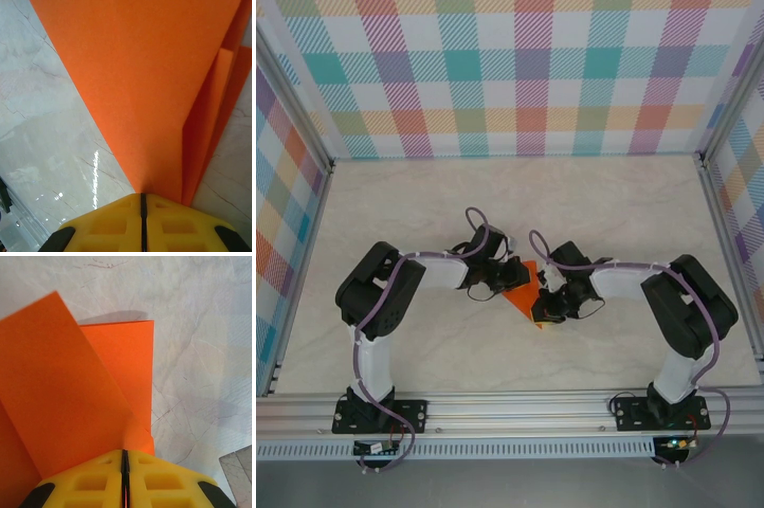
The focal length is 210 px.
The folded orange paper seen at (149, 79) is located 2.2 inches from the end effector's fingertips.
